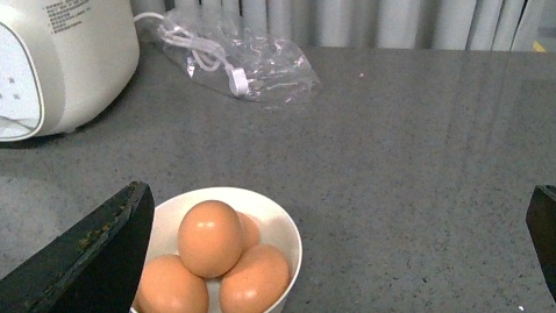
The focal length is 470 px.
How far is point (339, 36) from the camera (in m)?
0.70
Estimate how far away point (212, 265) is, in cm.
27.9
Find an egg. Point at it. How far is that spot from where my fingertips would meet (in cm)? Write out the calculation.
Where the fingertips would meet: pixel (331, 197), depth ≈ 10.0 cm
Egg: pixel (256, 282), depth ≈ 28.8 cm
Ahead = object depth − fingertip depth = 28.8 − 10.0 = 18.8 cm
Right of the fingertips ≈ -3.2 cm
Down from the fingertips ≈ 9.5 cm
Straight-line distance = √(ahead² + right² + down²) = √(18.8² + (-3.2)² + 9.5²) = 21.3 cm
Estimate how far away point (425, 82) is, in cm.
60.2
